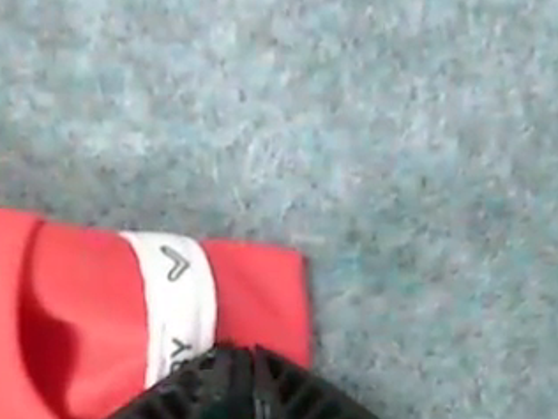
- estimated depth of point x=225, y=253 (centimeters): 12.4
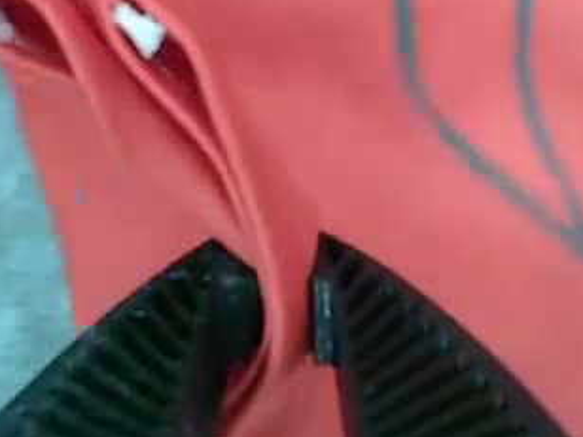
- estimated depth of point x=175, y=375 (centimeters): 10.3
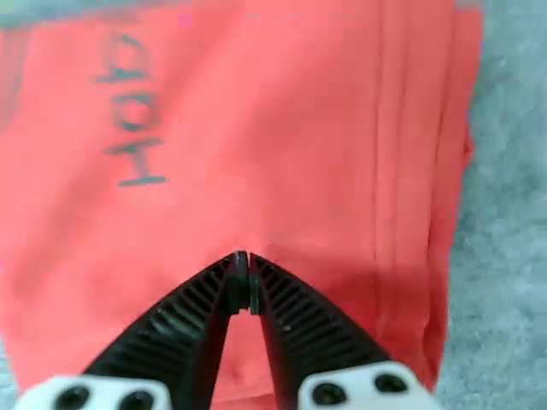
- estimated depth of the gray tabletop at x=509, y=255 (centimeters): 15.7
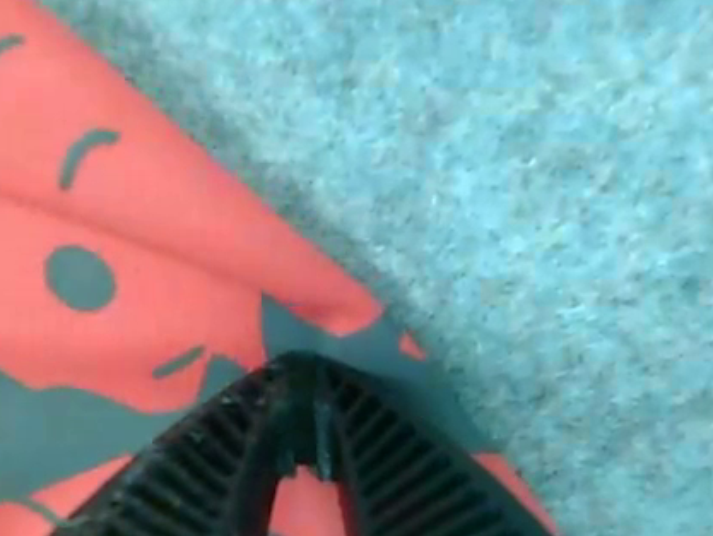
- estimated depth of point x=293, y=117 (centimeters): 10.7
